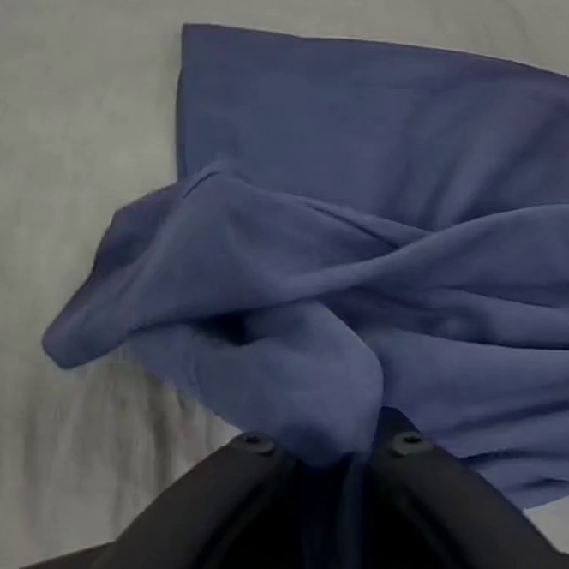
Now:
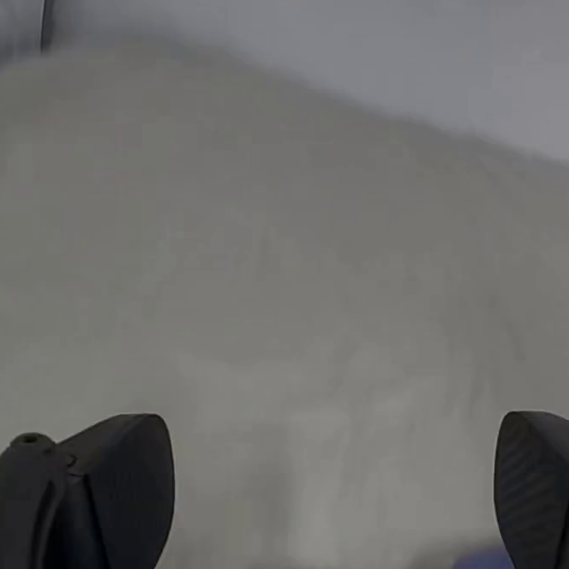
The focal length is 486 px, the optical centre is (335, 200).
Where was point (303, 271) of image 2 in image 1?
out of view
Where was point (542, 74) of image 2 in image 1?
out of view
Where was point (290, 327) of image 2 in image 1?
out of view
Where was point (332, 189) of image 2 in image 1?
out of view
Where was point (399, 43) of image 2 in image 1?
out of view
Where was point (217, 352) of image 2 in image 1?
[111, 6]
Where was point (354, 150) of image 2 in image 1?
out of view
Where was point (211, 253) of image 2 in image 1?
out of view
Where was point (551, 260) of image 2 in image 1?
out of view
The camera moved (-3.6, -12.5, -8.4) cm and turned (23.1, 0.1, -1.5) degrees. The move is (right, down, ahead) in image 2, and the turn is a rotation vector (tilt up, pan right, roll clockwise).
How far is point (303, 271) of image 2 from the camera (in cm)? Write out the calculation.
Match in image 1: out of view, so can't triangulate
Estimated depth ≈ 47.1 cm
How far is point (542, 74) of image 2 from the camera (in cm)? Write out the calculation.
Match in image 1: out of view, so can't triangulate
Estimated depth ≈ 121.1 cm
